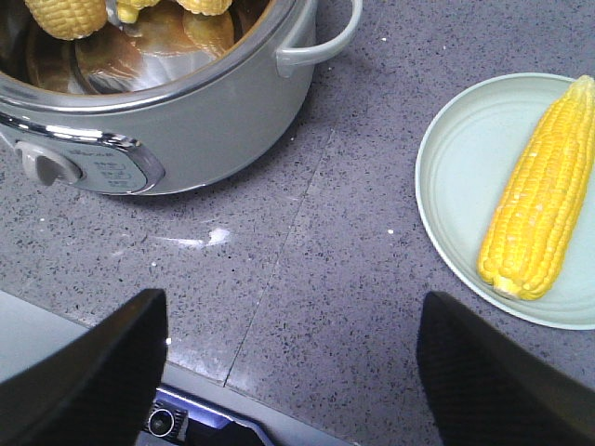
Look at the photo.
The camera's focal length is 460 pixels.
Coming at the corn from the side nearest the gripper: is that from the right or left in the image? Right
From the camera's perspective, should a hand pushing the corn sideways toward the gripper start on its right or left side? Left
